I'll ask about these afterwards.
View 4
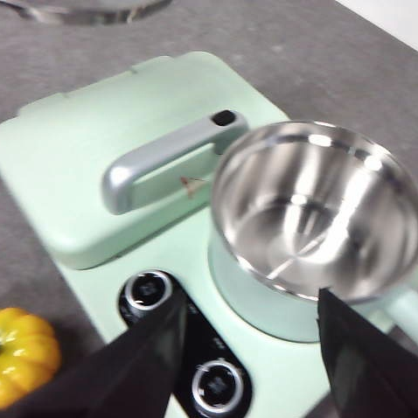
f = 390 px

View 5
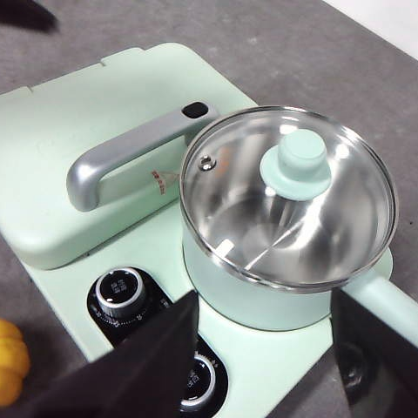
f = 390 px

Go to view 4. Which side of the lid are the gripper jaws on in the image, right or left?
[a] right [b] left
[a]
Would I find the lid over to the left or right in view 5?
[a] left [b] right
[b]
